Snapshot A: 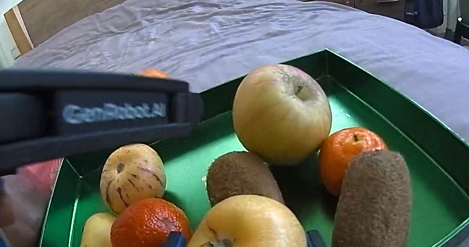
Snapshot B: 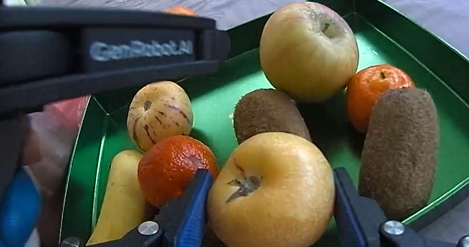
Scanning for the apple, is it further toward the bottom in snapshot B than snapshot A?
no
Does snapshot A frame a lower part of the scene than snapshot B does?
no
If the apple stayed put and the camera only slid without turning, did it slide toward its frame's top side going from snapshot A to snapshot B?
no
